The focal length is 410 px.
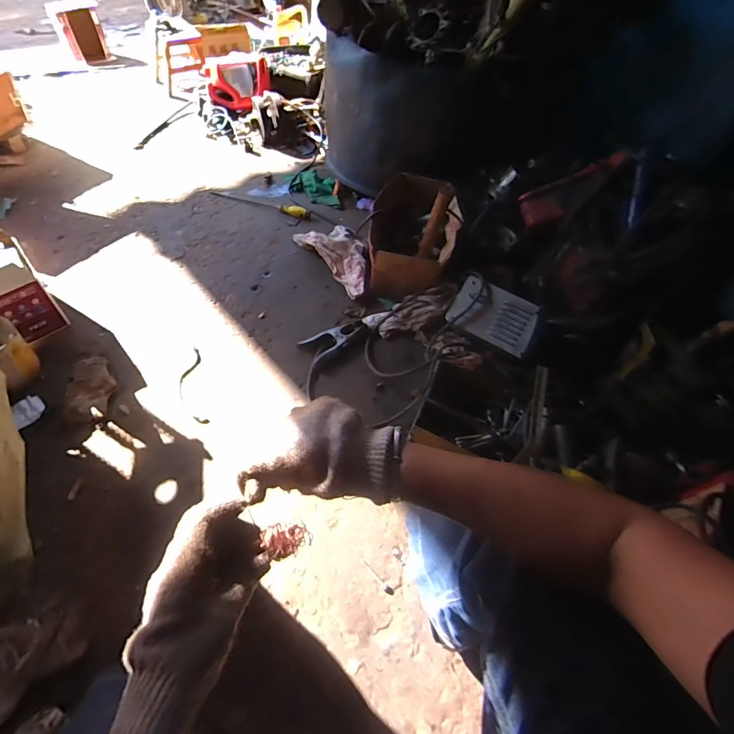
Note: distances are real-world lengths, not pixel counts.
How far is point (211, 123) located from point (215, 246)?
29.54 inches

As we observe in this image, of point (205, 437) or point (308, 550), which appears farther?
point (205, 437)

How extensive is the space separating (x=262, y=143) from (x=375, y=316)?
0.989m

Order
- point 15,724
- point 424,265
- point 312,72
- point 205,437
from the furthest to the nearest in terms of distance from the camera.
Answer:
point 312,72
point 424,265
point 205,437
point 15,724

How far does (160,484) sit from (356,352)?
0.538 meters

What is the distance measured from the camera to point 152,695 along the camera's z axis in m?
0.266

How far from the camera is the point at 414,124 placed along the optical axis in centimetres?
122.6

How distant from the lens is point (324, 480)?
1.169 ft

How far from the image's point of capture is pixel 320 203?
4.628ft

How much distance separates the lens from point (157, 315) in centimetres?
111.5

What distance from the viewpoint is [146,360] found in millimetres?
1027

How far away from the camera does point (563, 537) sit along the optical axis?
337mm

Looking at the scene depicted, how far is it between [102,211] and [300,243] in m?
0.719

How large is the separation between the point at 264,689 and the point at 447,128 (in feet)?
4.538

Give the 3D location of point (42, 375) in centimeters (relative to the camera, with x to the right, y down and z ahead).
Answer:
(-78.8, 1.8, 93.9)

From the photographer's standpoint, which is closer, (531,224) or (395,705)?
(395,705)

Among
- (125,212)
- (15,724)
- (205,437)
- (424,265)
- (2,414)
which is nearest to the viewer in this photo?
(15,724)

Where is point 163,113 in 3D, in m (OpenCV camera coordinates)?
(-0.920, -1.145, 1.714)

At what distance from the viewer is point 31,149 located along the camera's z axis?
4.803ft

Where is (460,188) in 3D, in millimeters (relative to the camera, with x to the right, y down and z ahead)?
(274, -543, 1242)

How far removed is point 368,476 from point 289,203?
1.278 metres

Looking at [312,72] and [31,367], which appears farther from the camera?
[312,72]

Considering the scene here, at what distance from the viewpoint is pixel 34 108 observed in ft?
5.306
